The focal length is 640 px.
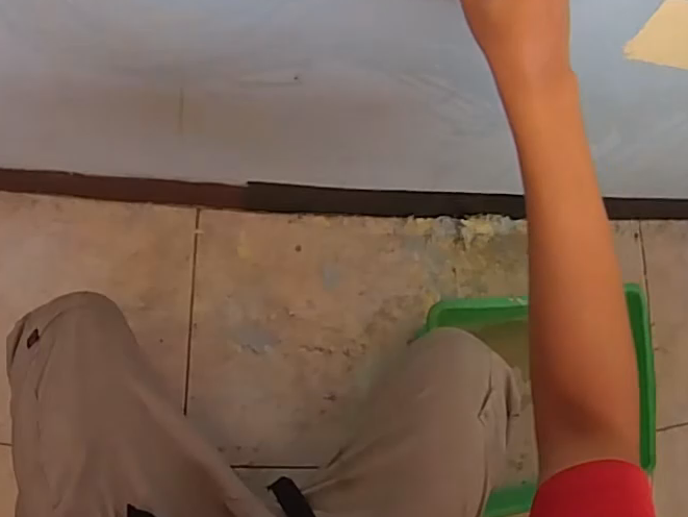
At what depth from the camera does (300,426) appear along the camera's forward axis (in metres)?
0.909

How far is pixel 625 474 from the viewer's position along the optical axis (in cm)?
34.3

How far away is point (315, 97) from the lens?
2.062 feet

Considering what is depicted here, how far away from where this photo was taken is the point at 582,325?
38.7cm

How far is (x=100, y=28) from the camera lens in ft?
1.619

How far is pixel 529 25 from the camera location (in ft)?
1.126

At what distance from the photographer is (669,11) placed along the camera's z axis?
0.497 m

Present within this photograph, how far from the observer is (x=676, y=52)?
56.3 cm

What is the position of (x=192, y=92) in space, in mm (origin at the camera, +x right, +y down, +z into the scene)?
(-149, -164, 608)

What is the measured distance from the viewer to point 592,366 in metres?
0.387

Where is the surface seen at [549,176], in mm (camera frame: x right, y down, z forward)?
(130, -46, 384)
